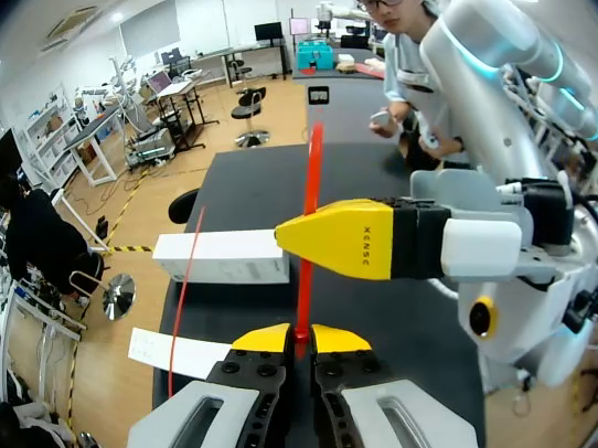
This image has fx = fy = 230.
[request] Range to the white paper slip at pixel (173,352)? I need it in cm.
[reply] 29.3 centimeters
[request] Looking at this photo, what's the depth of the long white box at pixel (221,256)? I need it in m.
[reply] 0.408 meters
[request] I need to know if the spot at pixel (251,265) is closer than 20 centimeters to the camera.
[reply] Nope
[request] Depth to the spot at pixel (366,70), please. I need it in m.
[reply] 1.486 meters
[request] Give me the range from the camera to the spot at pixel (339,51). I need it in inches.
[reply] 85.7 inches
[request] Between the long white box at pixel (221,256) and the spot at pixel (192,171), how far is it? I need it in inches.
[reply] 80.8 inches
